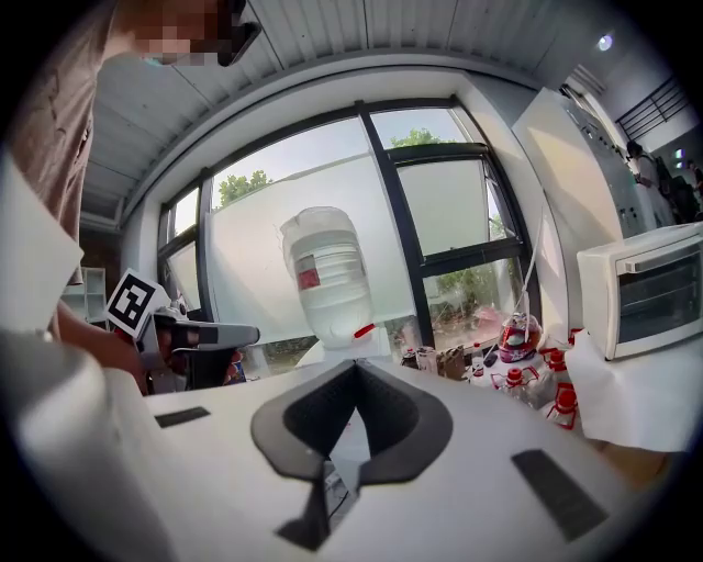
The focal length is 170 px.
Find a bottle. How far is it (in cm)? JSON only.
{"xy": [327, 274], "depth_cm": 49.3}
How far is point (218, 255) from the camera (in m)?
1.238
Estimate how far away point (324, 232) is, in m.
0.503
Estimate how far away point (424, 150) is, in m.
1.000
